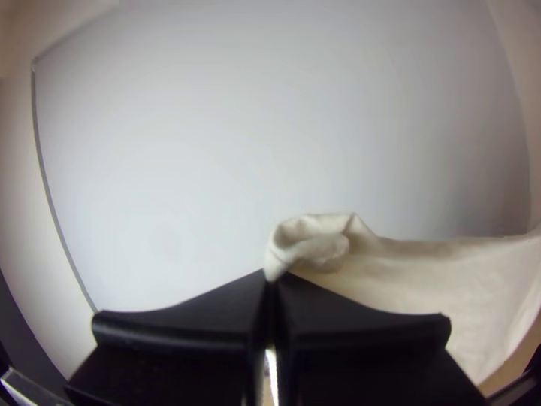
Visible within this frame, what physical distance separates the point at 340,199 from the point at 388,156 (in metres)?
0.19

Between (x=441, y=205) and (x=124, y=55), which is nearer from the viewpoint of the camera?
(x=124, y=55)

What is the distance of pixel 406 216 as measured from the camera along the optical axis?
2.305 ft

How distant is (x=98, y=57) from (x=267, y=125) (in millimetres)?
579

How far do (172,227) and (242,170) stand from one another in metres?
0.25

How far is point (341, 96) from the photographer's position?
632mm

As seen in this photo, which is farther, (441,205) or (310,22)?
(441,205)

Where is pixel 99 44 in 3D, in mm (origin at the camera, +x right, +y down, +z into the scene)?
(-527, -494, 560)

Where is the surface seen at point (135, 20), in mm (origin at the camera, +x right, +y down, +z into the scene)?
(-402, -549, 555)

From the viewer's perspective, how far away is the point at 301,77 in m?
0.62

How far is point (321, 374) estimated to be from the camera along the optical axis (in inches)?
1.47

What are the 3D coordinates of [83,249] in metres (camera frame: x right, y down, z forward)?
(-0.612, 0.150, 0.676)

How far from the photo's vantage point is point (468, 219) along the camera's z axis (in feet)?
2.37

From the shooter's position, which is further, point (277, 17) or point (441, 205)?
point (441, 205)

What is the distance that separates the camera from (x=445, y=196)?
2.300 ft

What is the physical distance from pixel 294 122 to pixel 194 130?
0.848 ft

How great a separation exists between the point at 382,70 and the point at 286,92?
29.2cm

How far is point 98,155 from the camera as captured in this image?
0.62 meters

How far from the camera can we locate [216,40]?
0.59 m

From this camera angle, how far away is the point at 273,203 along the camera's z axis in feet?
2.20

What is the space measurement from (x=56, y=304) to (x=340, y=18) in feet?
4.64
